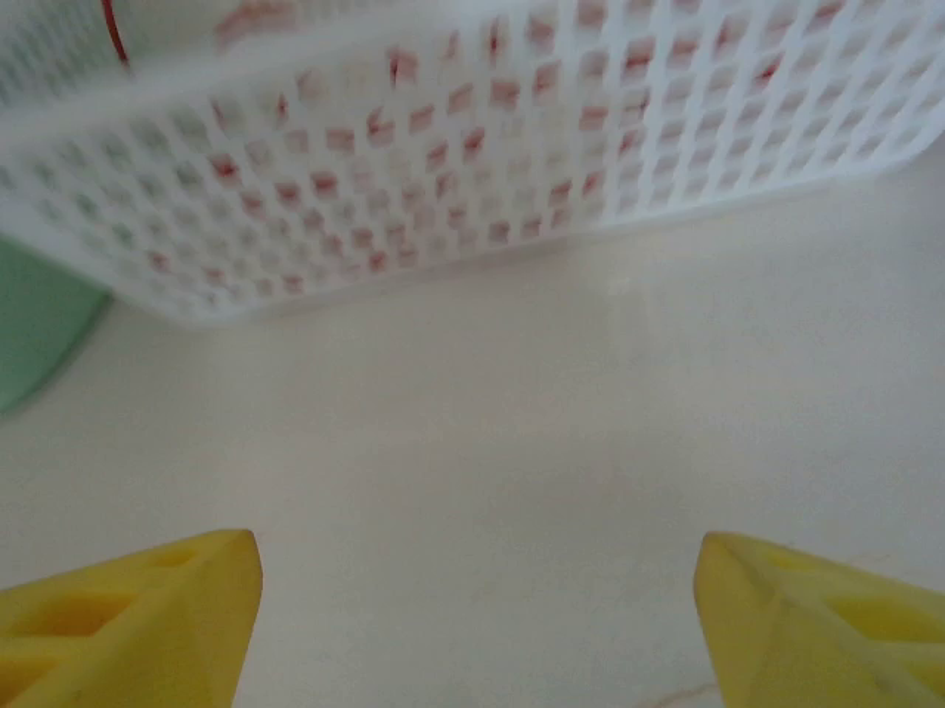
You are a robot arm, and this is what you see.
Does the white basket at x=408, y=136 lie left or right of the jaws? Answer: Left.
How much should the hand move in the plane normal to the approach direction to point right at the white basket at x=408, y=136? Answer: Left: 1.7 centimeters and up: 5.6 centimeters.
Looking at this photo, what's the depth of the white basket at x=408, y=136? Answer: ~14.0 centimeters.
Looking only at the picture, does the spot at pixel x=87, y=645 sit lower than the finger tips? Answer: Yes.
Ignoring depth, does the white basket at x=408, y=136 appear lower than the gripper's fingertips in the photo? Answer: No.
